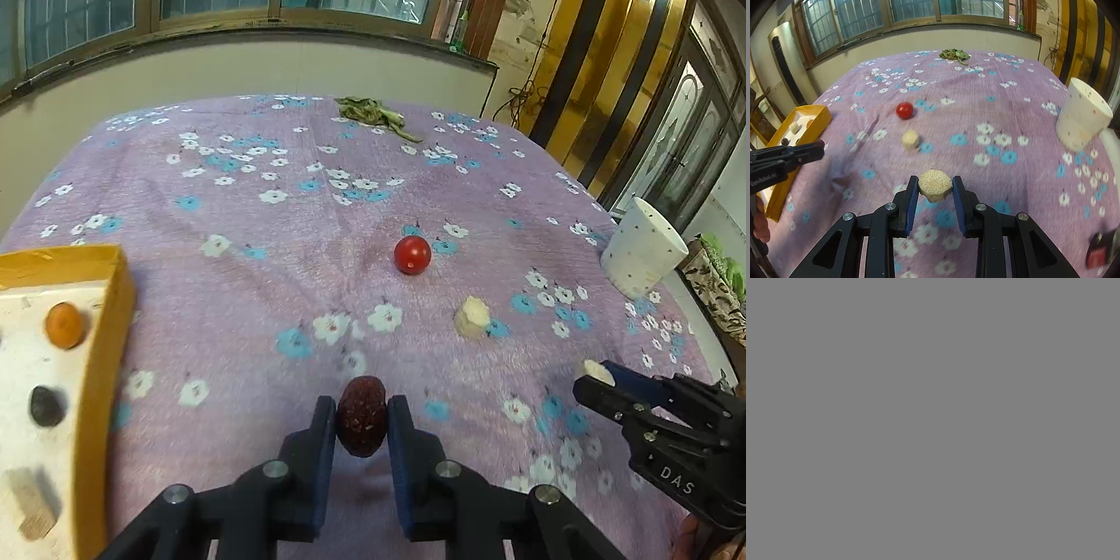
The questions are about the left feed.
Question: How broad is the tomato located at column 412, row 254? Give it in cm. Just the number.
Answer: 2.9

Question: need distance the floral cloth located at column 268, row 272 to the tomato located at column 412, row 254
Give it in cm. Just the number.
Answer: 10.8

